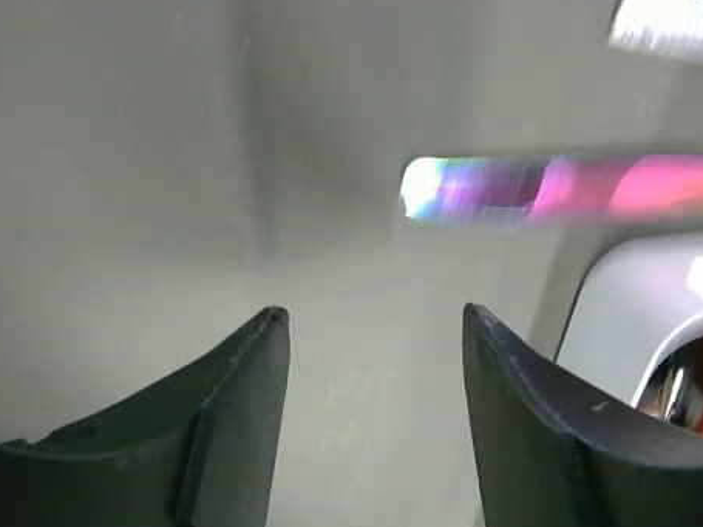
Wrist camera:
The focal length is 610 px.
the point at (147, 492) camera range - 63 mm.
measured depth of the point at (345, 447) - 217 mm.
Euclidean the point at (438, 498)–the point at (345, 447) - 61 mm.
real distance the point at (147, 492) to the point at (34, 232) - 99 mm.
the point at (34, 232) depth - 141 mm.
